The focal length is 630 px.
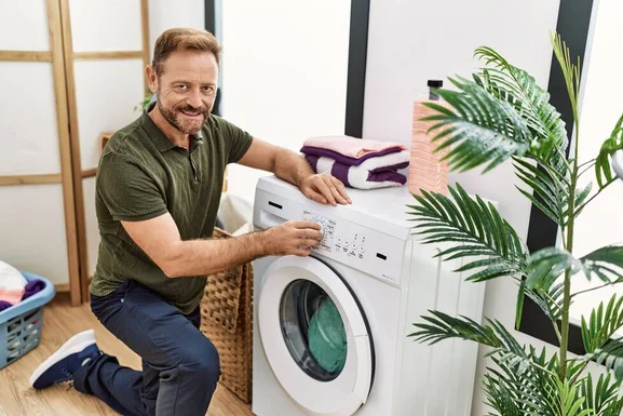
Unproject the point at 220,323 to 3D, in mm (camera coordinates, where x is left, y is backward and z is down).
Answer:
(324, -2241, 412)

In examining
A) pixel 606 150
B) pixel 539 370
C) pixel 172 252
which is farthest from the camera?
pixel 172 252

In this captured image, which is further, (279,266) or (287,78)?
(287,78)

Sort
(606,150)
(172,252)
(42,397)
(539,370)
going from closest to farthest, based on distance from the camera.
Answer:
(606,150)
(539,370)
(172,252)
(42,397)

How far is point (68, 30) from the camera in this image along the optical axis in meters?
2.64

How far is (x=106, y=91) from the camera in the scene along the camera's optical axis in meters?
2.83

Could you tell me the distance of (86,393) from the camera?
2.26m

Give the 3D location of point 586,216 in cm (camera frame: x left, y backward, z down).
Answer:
(-72, -165, 2)

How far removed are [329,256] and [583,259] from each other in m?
0.78

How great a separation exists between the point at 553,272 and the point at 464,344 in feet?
2.94

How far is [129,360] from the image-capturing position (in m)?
2.49

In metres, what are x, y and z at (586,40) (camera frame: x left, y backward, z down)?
(-0.66, -1.51, -0.40)

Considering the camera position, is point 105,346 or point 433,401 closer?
point 433,401

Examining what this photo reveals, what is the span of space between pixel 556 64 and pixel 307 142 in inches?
29.5

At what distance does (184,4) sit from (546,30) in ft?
5.84

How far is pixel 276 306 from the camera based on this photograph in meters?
1.87

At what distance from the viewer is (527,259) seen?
3.86 ft

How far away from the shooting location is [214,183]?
1892 millimetres

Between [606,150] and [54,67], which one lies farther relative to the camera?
[54,67]

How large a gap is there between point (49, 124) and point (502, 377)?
219 centimetres

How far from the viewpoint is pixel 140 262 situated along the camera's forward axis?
1.79m

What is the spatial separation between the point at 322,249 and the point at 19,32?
172 centimetres

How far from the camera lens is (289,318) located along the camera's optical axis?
191 centimetres
